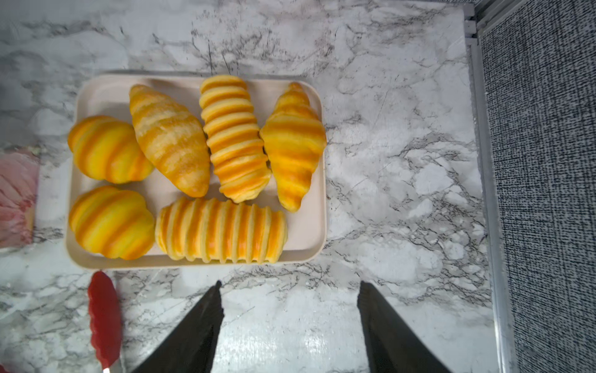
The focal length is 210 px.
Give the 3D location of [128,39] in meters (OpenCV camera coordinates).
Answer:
(-0.219, -0.177, 0.281)

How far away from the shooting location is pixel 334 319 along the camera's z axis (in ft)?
0.885

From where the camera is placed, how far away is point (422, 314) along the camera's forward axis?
0.280m

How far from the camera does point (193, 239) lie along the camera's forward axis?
0.225 metres

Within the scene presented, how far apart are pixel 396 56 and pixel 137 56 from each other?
36.7 cm

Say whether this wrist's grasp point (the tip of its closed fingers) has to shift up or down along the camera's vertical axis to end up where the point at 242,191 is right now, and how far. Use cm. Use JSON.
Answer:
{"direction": "up", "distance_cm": 4.0}

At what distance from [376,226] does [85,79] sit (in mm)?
427

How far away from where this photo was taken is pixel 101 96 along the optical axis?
268 millimetres

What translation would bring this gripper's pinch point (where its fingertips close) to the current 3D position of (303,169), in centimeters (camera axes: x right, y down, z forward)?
(1.5, -6.4, 14.9)

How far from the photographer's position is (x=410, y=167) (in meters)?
0.299

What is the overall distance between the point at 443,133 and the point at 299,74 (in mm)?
227

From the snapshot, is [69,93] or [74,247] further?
[69,93]

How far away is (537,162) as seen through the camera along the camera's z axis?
30.7 cm

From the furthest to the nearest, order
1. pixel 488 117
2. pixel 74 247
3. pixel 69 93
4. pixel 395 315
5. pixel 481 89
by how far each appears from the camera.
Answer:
pixel 488 117, pixel 481 89, pixel 69 93, pixel 74 247, pixel 395 315

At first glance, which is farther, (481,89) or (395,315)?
(481,89)

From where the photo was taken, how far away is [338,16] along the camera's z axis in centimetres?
31.1

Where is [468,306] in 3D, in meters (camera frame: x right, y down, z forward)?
(0.245, 0.161, 0.286)

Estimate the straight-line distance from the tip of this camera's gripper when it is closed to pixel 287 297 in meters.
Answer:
0.194

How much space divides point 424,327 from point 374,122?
0.269 meters

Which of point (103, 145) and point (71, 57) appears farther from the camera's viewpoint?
point (71, 57)

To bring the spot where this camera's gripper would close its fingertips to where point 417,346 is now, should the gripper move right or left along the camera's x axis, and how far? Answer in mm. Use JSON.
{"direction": "right", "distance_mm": 38}

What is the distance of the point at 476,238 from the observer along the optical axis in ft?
0.974

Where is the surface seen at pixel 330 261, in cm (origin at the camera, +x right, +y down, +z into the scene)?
(5.3, 9.9, 27.6)

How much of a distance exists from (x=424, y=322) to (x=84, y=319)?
0.425m

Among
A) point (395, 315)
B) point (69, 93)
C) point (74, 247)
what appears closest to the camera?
point (395, 315)

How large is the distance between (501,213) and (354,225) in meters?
0.282

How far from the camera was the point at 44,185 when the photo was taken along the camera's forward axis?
0.257 m
